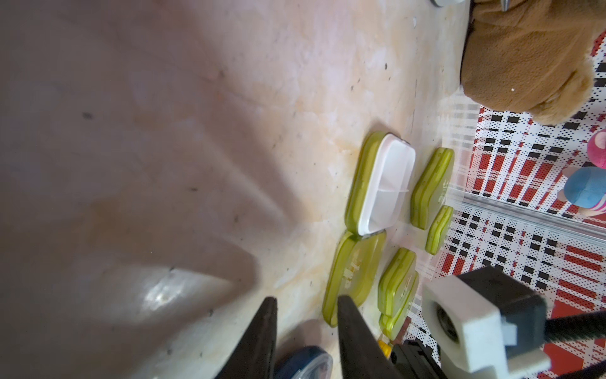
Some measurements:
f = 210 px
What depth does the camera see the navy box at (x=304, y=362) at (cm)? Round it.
14 centimetres

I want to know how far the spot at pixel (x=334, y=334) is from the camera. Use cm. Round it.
20 centimetres

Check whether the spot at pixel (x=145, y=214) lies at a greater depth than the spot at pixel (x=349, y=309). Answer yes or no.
No

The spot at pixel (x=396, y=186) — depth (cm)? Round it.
16 centimetres

